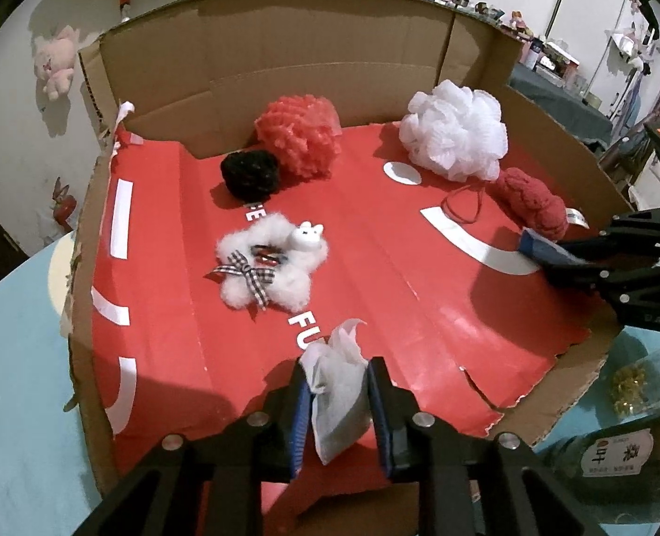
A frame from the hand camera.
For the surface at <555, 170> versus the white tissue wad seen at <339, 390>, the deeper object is the surface at <555, 170>.
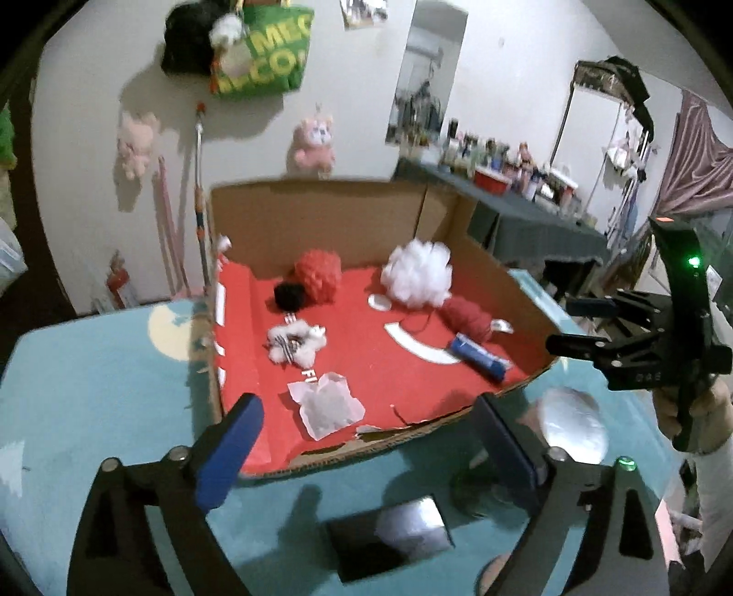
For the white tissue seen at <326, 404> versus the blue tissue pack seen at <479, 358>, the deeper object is the blue tissue pack.
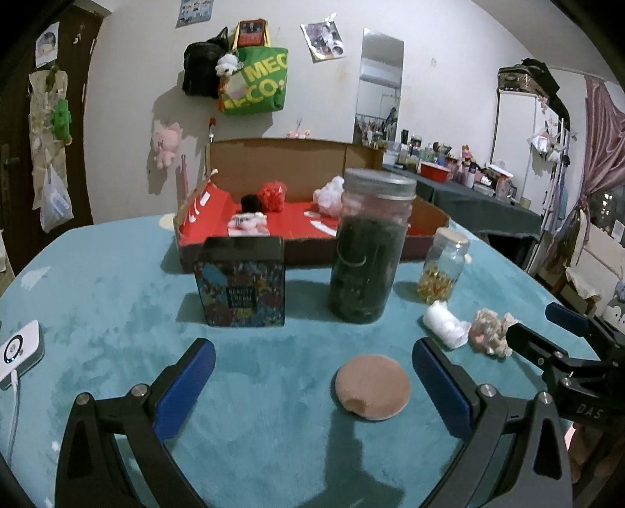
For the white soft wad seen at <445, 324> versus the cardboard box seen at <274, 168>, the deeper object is the cardboard box.
